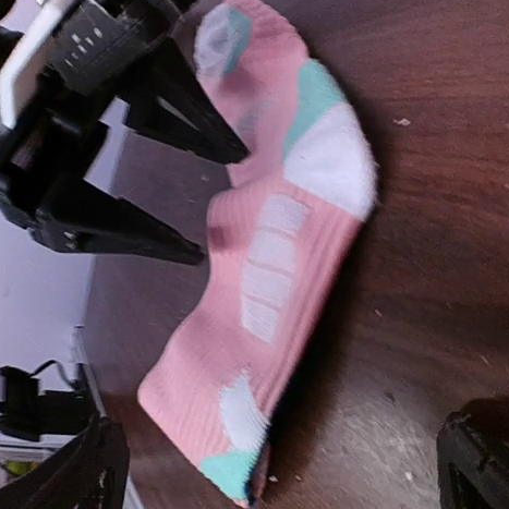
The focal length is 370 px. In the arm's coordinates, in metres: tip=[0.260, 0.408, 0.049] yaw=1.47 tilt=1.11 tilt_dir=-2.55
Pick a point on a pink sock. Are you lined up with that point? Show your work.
Pink sock: at (293, 214)
Going straight down, the gripper lands at: (362, 427)
Gap right in the image ≈ -0.017 m
Gap up in the image ≈ 0.080 m
Image right, in the arm's axes = (cos(yaw), sin(yaw)) = (cos(1.47), sin(1.47)) = (0.101, 0.995)
Image up, in the arm's axes = (-sin(yaw), cos(yaw)) = (-0.995, 0.101)
Move = gap right × image right + gap up × image up = -0.017 × (0.101, 0.995) + 0.080 × (-0.995, 0.101) = (-0.081, -0.009) m
New position = tip + move = (0.260, 0.408) + (-0.081, -0.009) = (0.179, 0.399) m
Distance to move = √((-0.081)² + (-0.009)²) = 0.081 m
Lined up (within 0.02 m)? 0.081 ≥ 0.02, so no
